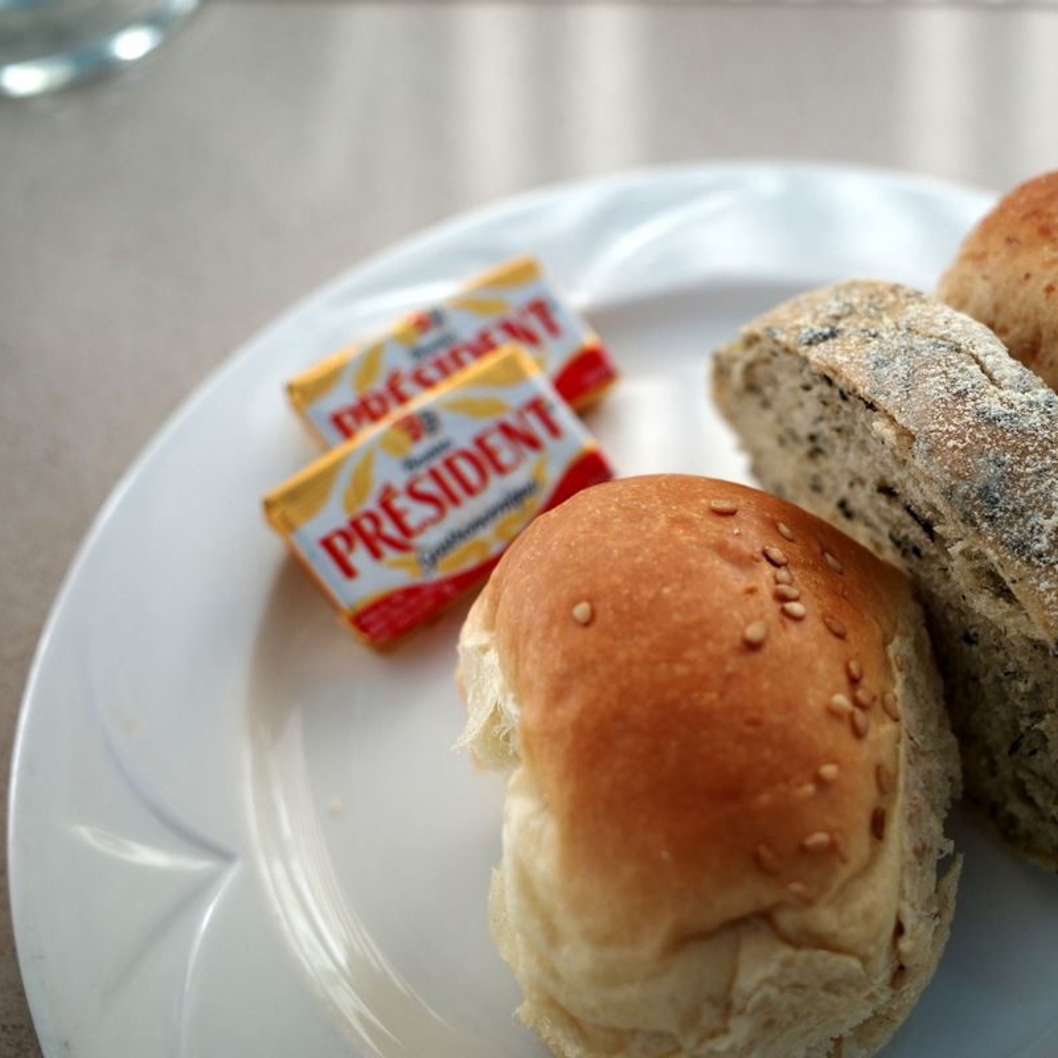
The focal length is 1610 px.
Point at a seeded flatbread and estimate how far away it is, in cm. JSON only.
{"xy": [1013, 575], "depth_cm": 20.3}
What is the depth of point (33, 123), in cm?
35.2
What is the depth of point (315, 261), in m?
0.329
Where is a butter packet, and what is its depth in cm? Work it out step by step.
Location: (435, 493)
Edges: (315, 579), (565, 405)
Apparent size = √((565 - 315)² + (579 - 405)²) = 305 px
Real size ≈ 5.0 cm
Distance from the camera = focal length × real size / apparent size = 1610 × 5.0 / 305 = 26.4 cm
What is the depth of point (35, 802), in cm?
23.2
